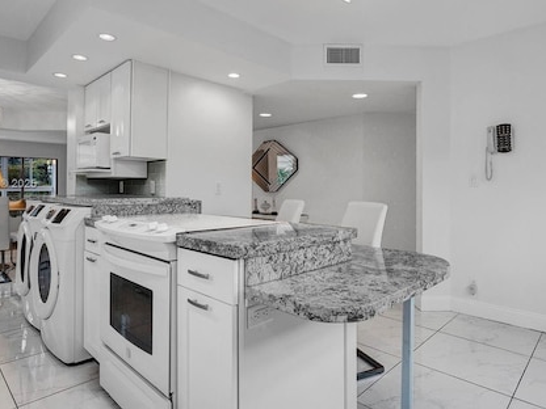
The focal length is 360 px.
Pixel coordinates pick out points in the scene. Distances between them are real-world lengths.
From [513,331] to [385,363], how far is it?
4.42 feet

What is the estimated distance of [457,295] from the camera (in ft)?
11.3

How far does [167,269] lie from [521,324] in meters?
3.04

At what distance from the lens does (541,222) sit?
2946 millimetres

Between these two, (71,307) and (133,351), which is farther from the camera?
(71,307)

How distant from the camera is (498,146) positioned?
308cm

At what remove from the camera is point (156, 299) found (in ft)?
5.54

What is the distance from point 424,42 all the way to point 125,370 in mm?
3526

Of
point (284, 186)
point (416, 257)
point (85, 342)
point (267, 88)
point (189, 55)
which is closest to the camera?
point (416, 257)

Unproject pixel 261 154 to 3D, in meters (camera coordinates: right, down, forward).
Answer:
(-0.20, -0.96, 6.80)

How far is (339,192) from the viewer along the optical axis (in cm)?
561

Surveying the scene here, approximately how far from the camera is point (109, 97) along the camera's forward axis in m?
3.45

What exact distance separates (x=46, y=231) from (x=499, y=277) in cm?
367

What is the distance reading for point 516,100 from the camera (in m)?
3.01

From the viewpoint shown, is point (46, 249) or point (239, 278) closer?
point (239, 278)

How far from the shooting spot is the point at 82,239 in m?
2.54

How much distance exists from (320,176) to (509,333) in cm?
348

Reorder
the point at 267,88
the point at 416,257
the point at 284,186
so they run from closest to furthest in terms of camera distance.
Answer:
the point at 416,257 < the point at 267,88 < the point at 284,186

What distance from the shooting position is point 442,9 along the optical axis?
2707 millimetres

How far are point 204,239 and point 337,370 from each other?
0.90m

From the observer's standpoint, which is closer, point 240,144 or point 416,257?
point 416,257

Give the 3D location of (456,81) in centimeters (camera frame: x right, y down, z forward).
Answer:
(176, -118, 335)

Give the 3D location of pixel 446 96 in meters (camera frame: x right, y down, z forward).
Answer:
(1.69, -1.06, 3.40)
